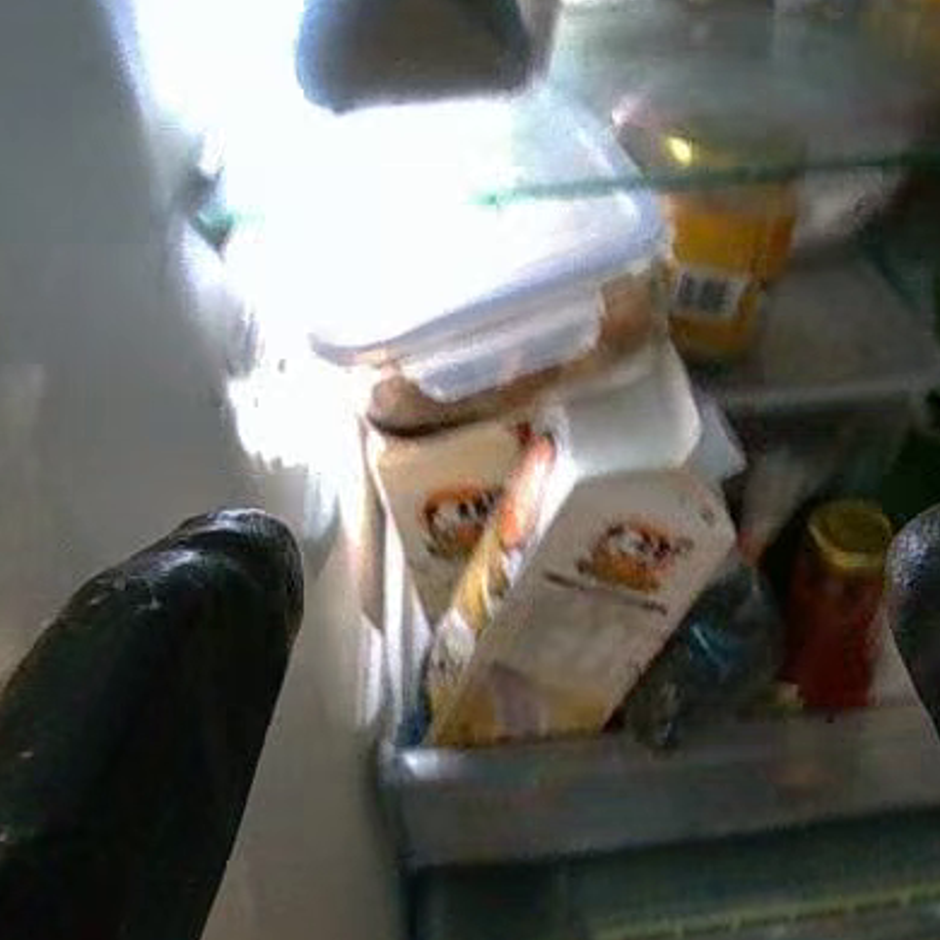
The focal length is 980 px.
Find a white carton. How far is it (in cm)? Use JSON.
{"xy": [608, 536], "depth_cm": 35.4}
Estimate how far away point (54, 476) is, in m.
0.179
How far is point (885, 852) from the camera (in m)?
0.495
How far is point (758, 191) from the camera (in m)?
0.389
